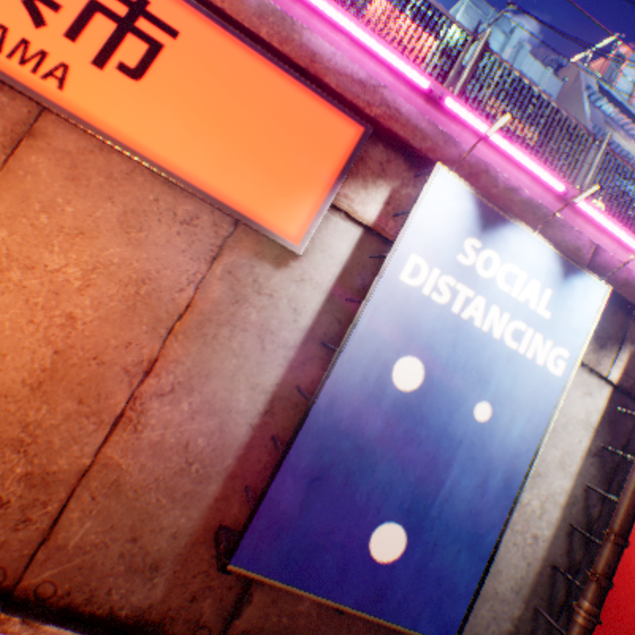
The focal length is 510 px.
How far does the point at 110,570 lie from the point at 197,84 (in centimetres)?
477

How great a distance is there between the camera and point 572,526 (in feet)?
21.7

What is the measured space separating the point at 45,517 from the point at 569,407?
19.7 ft

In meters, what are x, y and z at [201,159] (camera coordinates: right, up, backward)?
(-1.13, 1.60, -5.08)

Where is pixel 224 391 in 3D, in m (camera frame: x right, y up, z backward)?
(-0.92, -0.73, -5.49)

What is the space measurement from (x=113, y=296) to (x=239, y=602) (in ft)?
11.2

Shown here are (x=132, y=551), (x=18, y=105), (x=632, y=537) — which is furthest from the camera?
(x=632, y=537)

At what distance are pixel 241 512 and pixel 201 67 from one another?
456 cm

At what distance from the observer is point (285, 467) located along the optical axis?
5018 millimetres

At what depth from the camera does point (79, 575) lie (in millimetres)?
5340

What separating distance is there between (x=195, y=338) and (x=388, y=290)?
6.61 feet

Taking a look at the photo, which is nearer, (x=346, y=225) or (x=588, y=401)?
(x=346, y=225)

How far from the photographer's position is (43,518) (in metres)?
5.24

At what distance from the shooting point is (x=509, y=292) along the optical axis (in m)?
5.44

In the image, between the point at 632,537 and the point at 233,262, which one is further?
the point at 632,537

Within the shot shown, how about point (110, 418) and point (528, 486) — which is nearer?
point (110, 418)

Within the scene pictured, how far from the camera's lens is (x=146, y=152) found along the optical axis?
16.3 feet

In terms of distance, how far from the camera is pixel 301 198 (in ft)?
17.5

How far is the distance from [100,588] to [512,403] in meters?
4.47

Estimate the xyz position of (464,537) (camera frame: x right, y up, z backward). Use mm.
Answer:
(1606, -2317, -5548)

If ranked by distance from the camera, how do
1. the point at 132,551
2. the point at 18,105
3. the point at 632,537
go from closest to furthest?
the point at 18,105 → the point at 132,551 → the point at 632,537

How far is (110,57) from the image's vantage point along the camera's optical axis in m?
4.81

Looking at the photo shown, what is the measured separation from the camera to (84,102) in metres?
4.80
